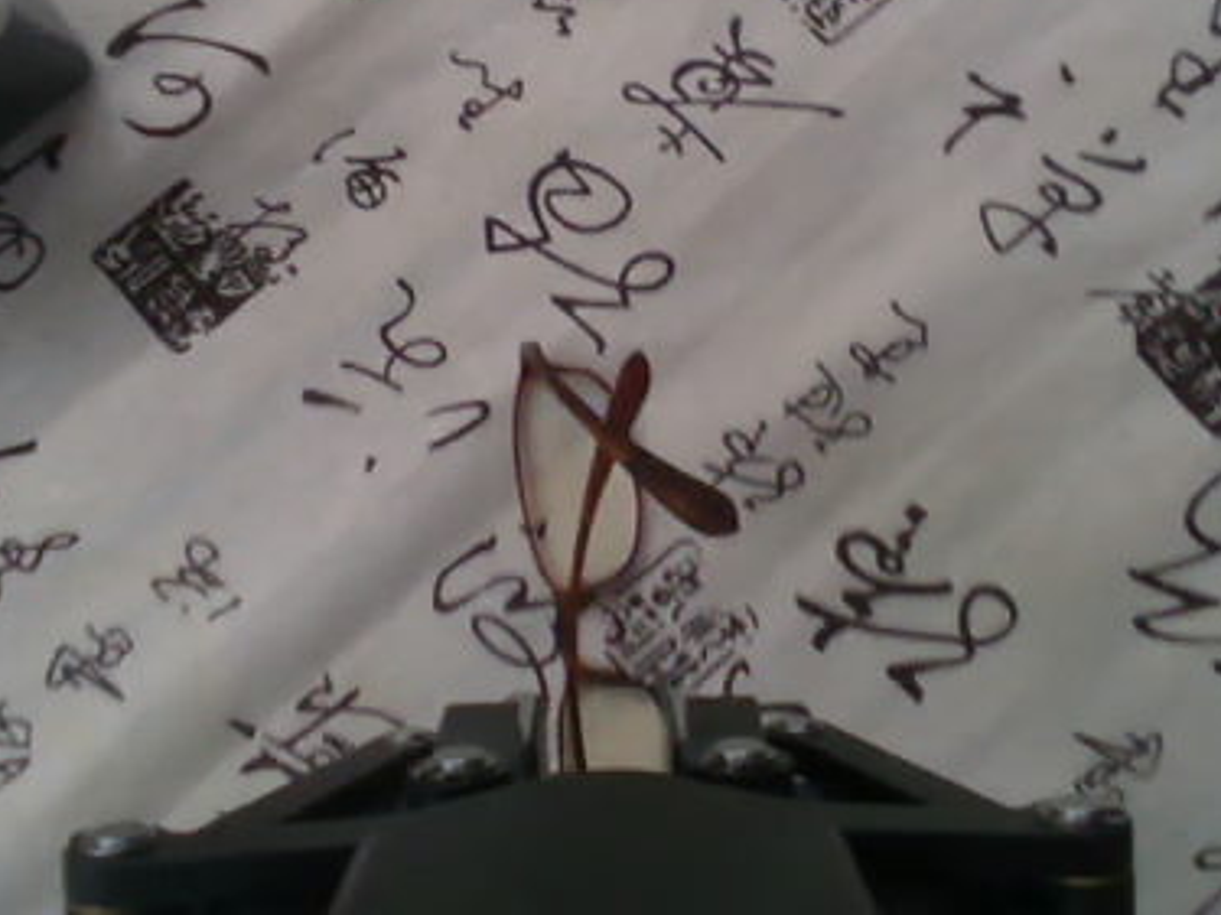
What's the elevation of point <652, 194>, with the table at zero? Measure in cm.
0 cm
